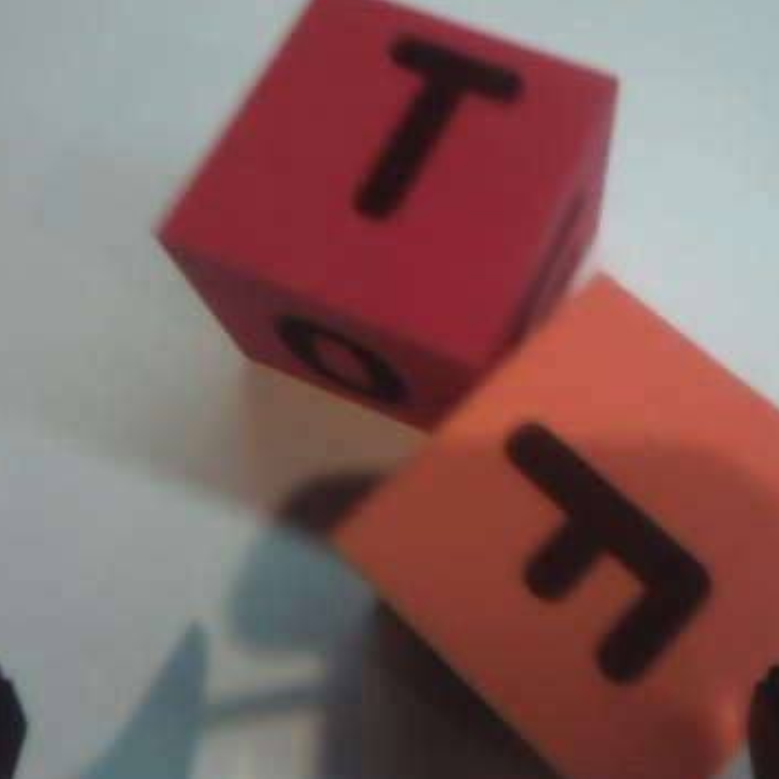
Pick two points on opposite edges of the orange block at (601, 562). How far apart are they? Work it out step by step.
Real span ≈ 5.0 cm
Edges: (488, 699), (747, 388)
Span in pixels = √((747 − 488)² + (699 − 388)²) = 405 px
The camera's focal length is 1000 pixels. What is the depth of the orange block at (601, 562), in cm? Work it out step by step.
Depth = focal length × real span / span in pixels = 1000 × 5.0 / 405 = 12.3 cm
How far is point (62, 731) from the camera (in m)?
0.162
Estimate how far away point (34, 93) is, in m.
0.215
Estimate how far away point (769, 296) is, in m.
0.188
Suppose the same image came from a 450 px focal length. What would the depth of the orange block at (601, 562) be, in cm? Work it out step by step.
Depth = focal length × real span / span in pixels = 450 × 5.0 / 405 = 5.6 cm
